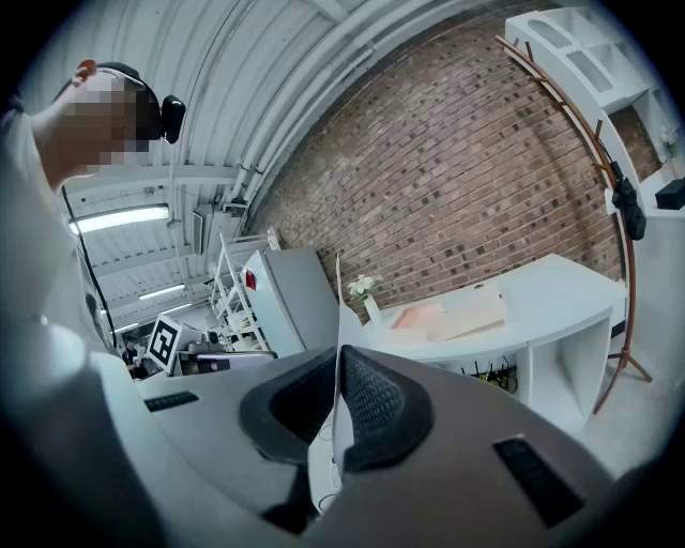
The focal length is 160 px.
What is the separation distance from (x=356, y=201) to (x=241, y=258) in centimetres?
133.1

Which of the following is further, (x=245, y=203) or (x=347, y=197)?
(x=245, y=203)

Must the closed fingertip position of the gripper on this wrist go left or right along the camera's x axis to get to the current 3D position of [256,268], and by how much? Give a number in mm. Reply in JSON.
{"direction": "left", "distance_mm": 639}

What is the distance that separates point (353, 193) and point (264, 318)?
125.3 cm

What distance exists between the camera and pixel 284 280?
3.771 feet

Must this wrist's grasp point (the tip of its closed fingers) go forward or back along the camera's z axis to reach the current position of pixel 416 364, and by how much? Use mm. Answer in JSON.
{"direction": "back", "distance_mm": 30}

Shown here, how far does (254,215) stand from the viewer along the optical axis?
7.593 feet

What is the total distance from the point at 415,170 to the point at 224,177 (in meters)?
2.065

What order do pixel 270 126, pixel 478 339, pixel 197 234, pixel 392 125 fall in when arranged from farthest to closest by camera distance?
1. pixel 197 234
2. pixel 270 126
3. pixel 392 125
4. pixel 478 339

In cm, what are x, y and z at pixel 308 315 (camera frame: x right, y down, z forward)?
(-25.9, 34.5, 119.6)

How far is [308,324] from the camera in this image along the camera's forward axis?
115.9 cm

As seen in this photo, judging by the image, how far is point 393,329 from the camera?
66.4 centimetres

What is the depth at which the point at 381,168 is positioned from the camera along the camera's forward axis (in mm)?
1023

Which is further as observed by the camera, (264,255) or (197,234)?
(197,234)

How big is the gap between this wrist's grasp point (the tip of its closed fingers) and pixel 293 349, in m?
1.176

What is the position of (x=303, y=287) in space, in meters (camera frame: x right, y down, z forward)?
(-0.311, 0.137, 1.257)

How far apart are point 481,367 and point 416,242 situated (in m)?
0.974

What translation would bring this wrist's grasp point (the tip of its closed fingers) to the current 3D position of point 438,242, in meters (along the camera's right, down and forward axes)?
(0.607, -0.227, 0.815)

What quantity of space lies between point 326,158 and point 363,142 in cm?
37.6

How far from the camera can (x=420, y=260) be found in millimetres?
1019

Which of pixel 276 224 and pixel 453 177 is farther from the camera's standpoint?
pixel 276 224

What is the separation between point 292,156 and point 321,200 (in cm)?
71.2

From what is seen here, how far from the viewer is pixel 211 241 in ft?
7.851

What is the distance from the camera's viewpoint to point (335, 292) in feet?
5.145

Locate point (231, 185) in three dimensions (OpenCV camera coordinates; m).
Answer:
(-1.440, -1.097, 1.718)

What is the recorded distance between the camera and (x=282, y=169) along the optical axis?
1676mm

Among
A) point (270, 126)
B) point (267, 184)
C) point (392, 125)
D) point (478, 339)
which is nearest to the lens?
point (478, 339)
